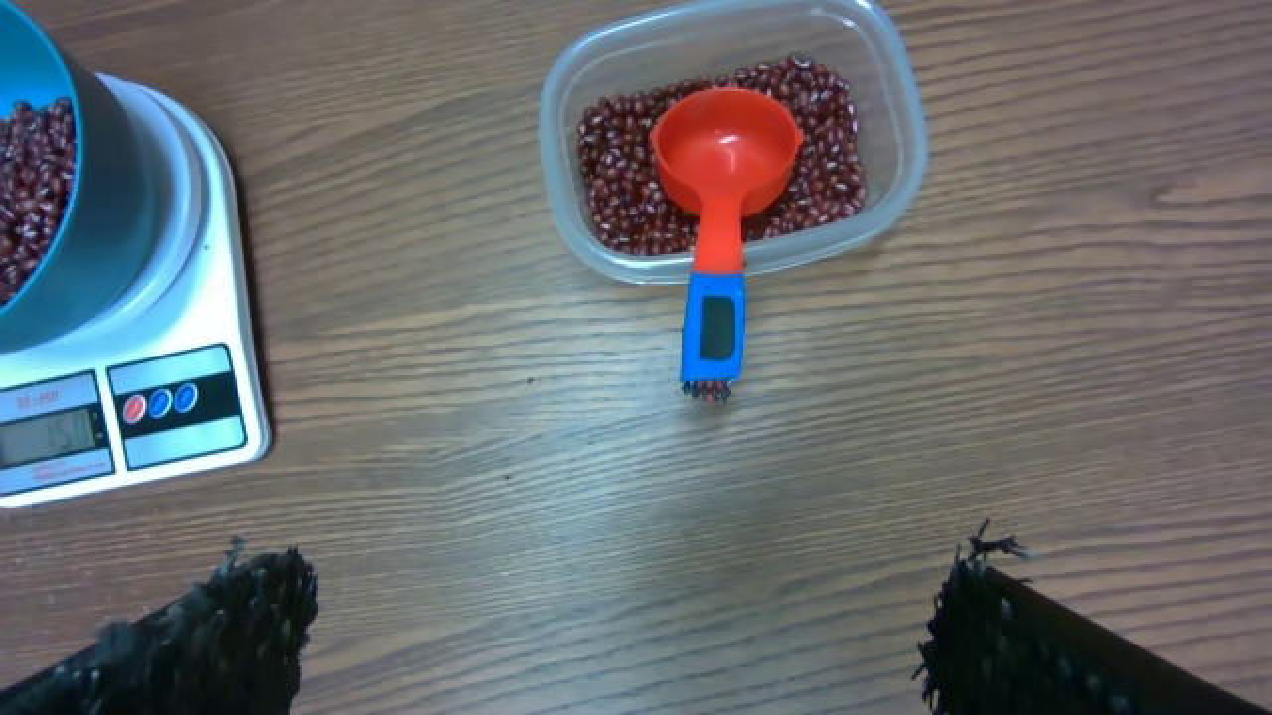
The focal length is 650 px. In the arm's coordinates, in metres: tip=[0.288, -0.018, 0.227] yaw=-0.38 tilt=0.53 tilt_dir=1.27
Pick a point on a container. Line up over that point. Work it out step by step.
Container: pixel (668, 46)
Where the gripper would land: (655, 471)
Gap right in the picture: about 0.006 m
Gap up in the picture: about 0.194 m
Picture right, in the arm's axes = (cos(yaw), sin(yaw)) = (cos(-0.38), sin(-0.38)) = (0.929, -0.371)
Picture up, in the arm's axes = (-sin(yaw), cos(yaw)) = (0.371, 0.929)
Move = gap right * picture right + gap up * picture up = 0.006 * (0.929, -0.371) + 0.194 * (0.371, 0.929) = (0.078, 0.178) m
Goal = tip + move = (0.288, -0.018) + (0.078, 0.178) = (0.366, 0.160) m
Length of the move = sqrt(0.078^2 + 0.178^2) = 0.194 m
Lined up already (within 0.02 m)? 0.194 >= 0.02, so no
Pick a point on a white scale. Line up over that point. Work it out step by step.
White scale: pixel (130, 398)
Where the gripper would land: (655, 471)
Gap right in the picture: about -0.274 m
Gap up in the picture: about 0.035 m
Picture right, in the arm's axes = (cos(yaw), sin(yaw)) = (cos(-0.38), sin(-0.38)) = (0.929, -0.371)
Picture up, in the arm's axes = (-sin(yaw), cos(yaw)) = (0.371, 0.929)
Move = gap right * picture right + gap up * picture up = -0.274 * (0.929, -0.371) + 0.035 * (0.371, 0.929) = (-0.242, 0.134) m
Goal = tip + move = (0.288, -0.018) + (-0.242, 0.134) = (0.046, 0.116) m
Length of the move = sqrt((-0.242)^2 + 0.134^2) = 0.277 m
Lined up already (within 0.02 m)? 0.277 >= 0.02, so no
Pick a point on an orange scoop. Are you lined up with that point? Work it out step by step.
Orange scoop: pixel (726, 136)
Where the gripper would land: (655, 471)
Gap right in the picture: about 0.034 m
Gap up in the picture: about 0.165 m
Picture right, in the arm's axes = (cos(yaw), sin(yaw)) = (cos(-0.38), sin(-0.38)) = (0.929, -0.371)
Picture up, in the arm's axes = (-sin(yaw), cos(yaw)) = (0.371, 0.929)
Move = gap right * picture right + gap up * picture up = 0.034 * (0.929, -0.371) + 0.165 * (0.371, 0.929) = (0.093, 0.141) m
Goal = tip + move = (0.288, -0.018) + (0.093, 0.141) = (0.381, 0.123) m
Length of the move = sqrt(0.093^2 + 0.141^2) = 0.169 m
Lined up (within 0.02 m)? 0.169 >= 0.02, so no
